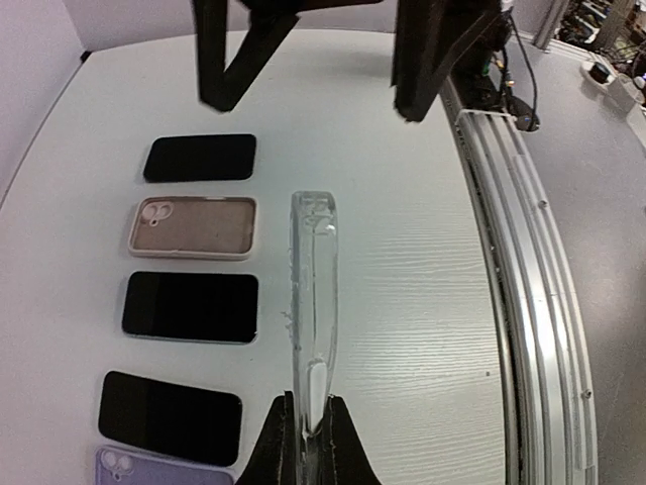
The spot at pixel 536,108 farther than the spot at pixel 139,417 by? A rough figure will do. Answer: about 211 mm
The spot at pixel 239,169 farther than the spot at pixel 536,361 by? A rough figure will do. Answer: about 114 mm
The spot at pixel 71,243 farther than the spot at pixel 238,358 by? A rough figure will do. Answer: about 57 mm
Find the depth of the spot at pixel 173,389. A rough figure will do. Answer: about 289 mm
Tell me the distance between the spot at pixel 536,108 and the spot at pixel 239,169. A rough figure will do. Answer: about 504 mm
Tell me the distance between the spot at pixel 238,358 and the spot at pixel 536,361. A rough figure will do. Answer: about 308 mm
